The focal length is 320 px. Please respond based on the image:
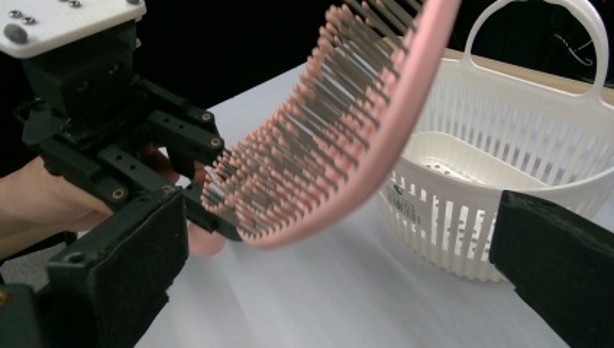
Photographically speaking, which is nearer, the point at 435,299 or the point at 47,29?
the point at 47,29

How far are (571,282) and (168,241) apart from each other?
0.092m

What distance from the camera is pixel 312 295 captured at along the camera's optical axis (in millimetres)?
241

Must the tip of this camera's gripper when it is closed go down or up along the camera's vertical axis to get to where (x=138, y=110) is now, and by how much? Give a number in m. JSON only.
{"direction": "up", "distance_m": 0.043}

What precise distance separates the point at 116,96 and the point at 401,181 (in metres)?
0.174

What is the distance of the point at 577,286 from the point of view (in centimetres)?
6.7

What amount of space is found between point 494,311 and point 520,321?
1.4cm

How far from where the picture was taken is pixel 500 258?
0.088 meters

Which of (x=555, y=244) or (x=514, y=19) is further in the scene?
(x=514, y=19)

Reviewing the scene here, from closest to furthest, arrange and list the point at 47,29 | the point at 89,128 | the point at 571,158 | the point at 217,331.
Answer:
the point at 47,29, the point at 89,128, the point at 571,158, the point at 217,331

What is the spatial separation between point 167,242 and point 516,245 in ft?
0.294

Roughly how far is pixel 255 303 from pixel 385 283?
0.102m

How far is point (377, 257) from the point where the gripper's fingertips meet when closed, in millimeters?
158

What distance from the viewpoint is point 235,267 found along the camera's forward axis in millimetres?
275

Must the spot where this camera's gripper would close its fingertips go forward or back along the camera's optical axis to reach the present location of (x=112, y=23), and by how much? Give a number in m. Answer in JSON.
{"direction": "forward", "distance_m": 0.025}

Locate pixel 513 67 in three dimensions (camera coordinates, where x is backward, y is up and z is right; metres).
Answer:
(-0.447, 0.152, 0.296)

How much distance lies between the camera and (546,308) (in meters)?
0.075

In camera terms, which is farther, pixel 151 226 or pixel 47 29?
pixel 47 29

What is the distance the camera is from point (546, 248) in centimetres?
7.4

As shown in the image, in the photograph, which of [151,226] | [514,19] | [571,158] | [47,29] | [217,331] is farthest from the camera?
[514,19]

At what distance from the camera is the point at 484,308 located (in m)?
0.207

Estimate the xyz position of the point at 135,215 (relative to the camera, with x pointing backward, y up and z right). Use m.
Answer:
(-0.071, -0.009, -0.039)

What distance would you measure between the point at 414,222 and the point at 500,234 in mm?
128

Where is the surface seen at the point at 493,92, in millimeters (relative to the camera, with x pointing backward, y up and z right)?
(-231, 60, 138)

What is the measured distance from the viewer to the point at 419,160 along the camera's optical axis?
0.293 meters

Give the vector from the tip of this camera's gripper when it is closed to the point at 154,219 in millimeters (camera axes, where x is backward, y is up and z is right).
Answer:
(41, -4, -44)

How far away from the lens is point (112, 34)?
0.150 m
